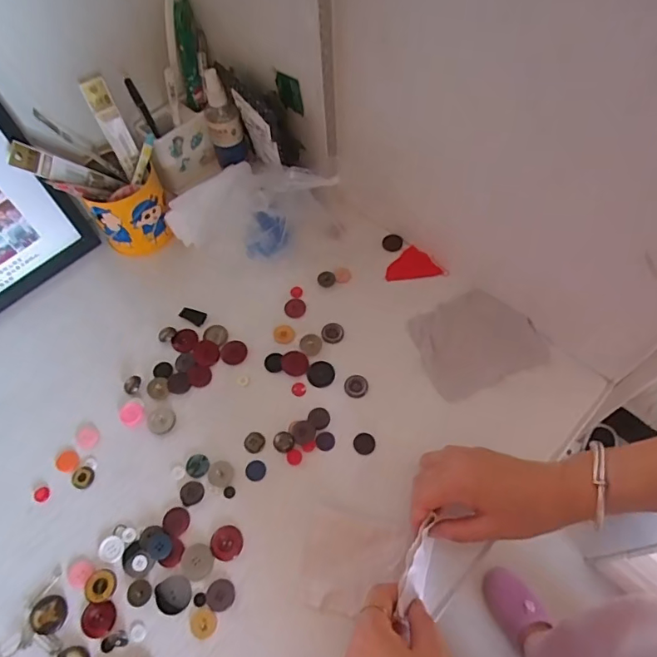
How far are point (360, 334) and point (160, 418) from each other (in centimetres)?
22.5

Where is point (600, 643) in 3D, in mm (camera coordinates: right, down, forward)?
(403, 465, 727)

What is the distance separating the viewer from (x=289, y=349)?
1.756 ft

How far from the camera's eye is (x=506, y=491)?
0.378 m

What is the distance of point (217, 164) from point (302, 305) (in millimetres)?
245

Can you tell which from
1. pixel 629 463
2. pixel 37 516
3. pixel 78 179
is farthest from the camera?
pixel 78 179

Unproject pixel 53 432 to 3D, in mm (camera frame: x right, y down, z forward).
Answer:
(-280, 106, 501)

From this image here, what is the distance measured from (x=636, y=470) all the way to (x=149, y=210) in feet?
1.749

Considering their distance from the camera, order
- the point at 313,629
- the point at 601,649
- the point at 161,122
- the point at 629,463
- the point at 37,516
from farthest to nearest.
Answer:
the point at 601,649, the point at 161,122, the point at 37,516, the point at 313,629, the point at 629,463

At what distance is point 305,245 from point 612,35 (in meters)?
0.347

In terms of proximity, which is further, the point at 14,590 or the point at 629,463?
the point at 14,590

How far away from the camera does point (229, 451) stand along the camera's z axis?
1.575ft

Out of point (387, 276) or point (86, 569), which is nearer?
point (86, 569)

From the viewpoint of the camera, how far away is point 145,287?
0.597 metres

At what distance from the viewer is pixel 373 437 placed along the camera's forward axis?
1.586 ft

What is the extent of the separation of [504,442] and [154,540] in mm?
337

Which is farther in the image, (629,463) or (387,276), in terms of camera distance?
(387,276)

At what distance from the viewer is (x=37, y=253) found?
0.578 metres

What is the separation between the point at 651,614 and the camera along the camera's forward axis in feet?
2.148

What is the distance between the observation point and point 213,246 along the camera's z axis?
0.585 m

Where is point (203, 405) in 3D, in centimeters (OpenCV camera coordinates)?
(-12.9, 7.9, 50.8)

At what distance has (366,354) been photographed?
52.6 cm

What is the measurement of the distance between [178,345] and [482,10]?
1.386 ft
